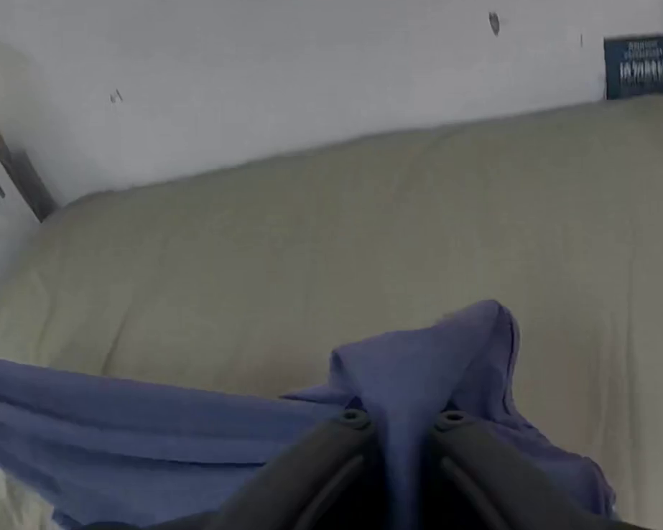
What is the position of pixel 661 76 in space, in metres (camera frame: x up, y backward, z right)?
(0.380, -0.584, 0.671)

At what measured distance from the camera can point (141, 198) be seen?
1028 mm

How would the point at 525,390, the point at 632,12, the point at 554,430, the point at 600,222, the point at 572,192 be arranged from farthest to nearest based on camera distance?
the point at 632,12, the point at 572,192, the point at 600,222, the point at 525,390, the point at 554,430

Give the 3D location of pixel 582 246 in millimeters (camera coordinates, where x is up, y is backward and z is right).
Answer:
(16, -414, 290)

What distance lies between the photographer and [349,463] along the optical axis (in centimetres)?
8.2

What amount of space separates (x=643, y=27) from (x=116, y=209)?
1.34m

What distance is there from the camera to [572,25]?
592 millimetres

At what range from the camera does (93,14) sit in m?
0.81

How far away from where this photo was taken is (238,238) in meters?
0.70

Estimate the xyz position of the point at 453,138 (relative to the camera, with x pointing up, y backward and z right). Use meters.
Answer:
(0.233, -0.705, 0.223)

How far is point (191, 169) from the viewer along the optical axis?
108.1 centimetres

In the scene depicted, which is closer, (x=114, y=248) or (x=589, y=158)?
(x=589, y=158)

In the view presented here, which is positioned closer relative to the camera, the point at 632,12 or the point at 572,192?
the point at 572,192

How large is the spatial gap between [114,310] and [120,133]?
2.109ft

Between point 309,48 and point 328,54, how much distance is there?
4.4 cm

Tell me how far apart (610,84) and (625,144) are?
0.24 meters

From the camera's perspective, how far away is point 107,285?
0.73 meters

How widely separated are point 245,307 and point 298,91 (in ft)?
1.73

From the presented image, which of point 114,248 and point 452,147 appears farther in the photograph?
point 114,248

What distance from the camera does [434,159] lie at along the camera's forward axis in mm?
672

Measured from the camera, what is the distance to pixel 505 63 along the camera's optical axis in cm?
68.8

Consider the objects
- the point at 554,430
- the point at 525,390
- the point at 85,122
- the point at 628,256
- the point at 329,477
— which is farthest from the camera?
the point at 85,122

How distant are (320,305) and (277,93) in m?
0.57
